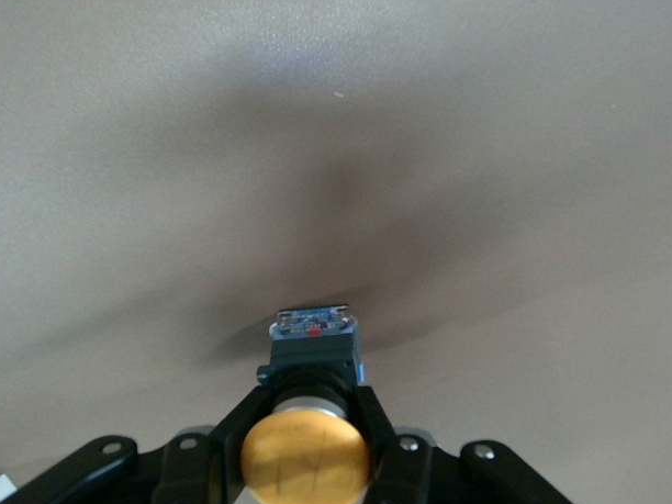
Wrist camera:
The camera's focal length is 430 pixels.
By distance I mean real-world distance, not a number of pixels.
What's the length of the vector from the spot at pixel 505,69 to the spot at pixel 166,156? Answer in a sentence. My estimate is 13.3 cm.
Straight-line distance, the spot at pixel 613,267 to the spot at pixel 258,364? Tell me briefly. Around 17.0 cm, point to point.
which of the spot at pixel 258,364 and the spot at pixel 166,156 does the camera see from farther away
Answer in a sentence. The spot at pixel 258,364 sits farther back.
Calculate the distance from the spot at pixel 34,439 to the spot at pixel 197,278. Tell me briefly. Straight line: 12.3 cm.
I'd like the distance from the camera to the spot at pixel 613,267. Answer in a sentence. The camera is 19.1 cm from the spot at pixel 613,267.
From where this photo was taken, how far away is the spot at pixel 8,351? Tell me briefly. Approximately 19.0 cm.
